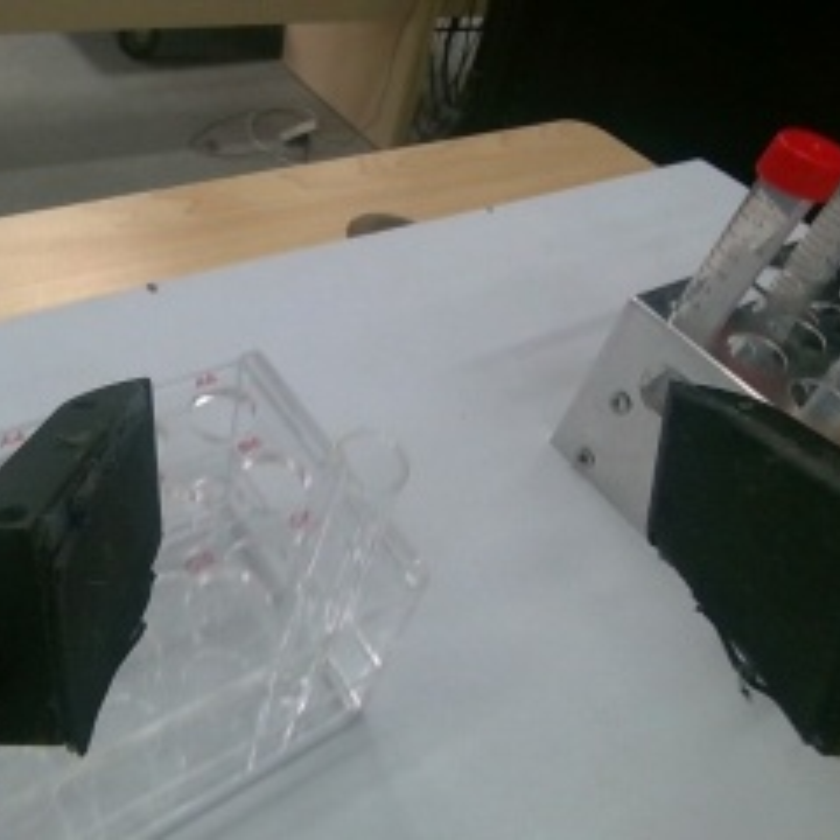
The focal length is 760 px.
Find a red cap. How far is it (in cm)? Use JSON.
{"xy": [806, 162], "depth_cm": 20.6}
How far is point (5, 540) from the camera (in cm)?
7.0
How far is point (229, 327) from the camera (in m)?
0.319
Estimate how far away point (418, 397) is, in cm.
31.0
